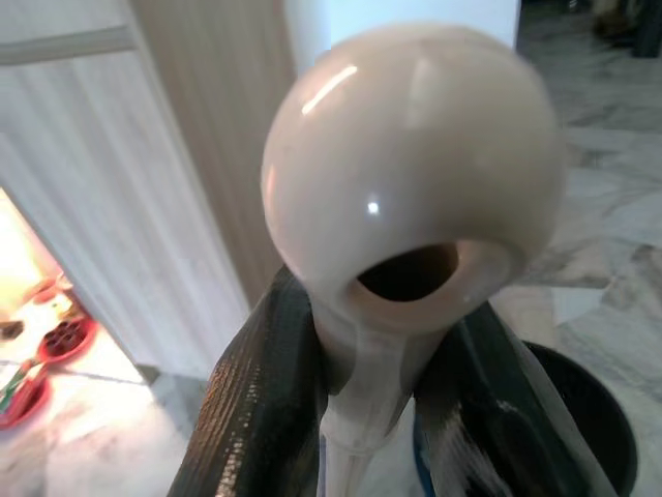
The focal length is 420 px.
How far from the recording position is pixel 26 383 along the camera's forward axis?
1.032 metres

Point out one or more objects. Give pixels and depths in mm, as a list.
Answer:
- broom handle [415, 175]: 55 mm

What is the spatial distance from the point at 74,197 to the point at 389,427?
0.753 metres

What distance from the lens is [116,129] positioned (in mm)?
575

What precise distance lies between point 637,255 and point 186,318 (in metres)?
1.164

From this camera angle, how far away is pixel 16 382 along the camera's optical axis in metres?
1.036

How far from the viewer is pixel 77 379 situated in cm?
106.5

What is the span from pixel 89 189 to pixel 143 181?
0.117m

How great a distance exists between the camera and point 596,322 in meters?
0.970

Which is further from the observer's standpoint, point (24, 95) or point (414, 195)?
point (24, 95)

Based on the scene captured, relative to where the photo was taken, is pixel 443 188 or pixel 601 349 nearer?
pixel 443 188

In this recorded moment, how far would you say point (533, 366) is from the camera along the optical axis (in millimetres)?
63

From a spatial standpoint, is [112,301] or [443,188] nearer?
[443,188]

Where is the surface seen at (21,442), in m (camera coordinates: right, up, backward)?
(-0.734, -0.450, -0.954)

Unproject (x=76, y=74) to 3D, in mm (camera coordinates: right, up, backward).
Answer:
(-339, 228, -533)

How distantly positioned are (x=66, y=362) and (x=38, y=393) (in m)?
0.094

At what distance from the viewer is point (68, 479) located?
2.849 ft

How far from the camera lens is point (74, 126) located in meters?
0.590
